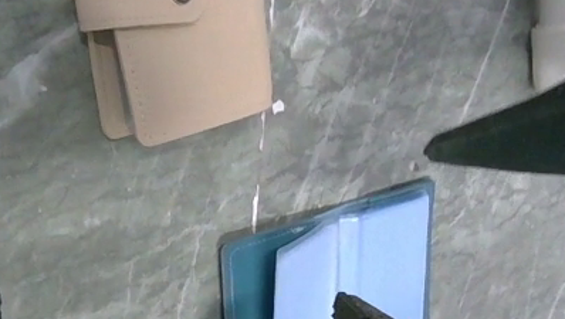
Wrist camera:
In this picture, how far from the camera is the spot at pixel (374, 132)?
344 mm
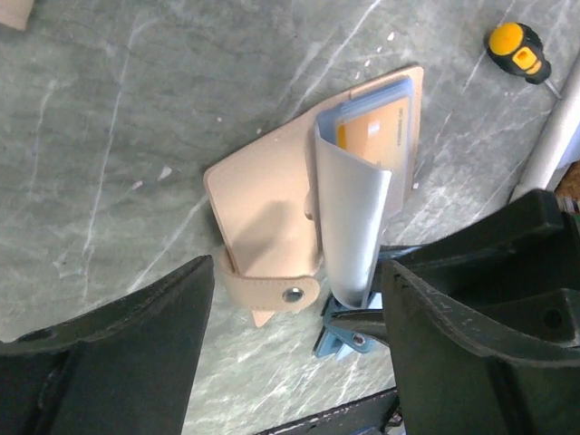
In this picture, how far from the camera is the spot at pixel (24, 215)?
151 mm
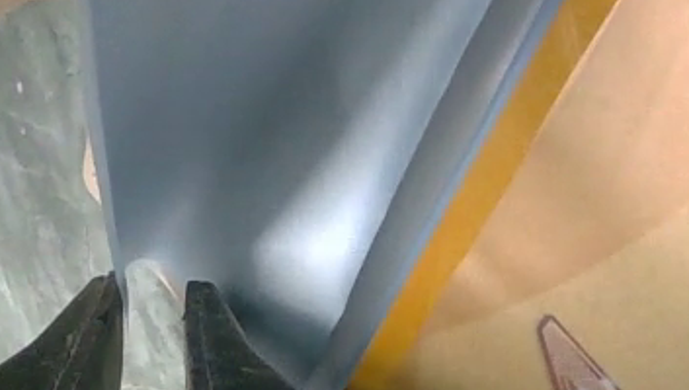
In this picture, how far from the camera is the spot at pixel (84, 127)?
178 mm
